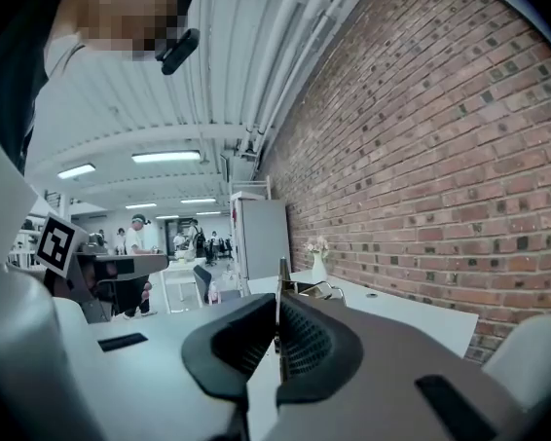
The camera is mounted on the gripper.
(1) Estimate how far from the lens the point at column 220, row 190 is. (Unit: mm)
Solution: Approximately 4329 mm.
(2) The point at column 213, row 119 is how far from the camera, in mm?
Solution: Estimated at 2067 mm.
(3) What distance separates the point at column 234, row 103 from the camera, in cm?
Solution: It's roughly 179.9 cm from the lens.
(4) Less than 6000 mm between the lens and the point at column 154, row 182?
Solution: Yes.
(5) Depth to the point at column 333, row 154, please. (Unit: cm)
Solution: It's 99.2 cm away.
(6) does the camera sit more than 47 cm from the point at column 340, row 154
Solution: Yes.
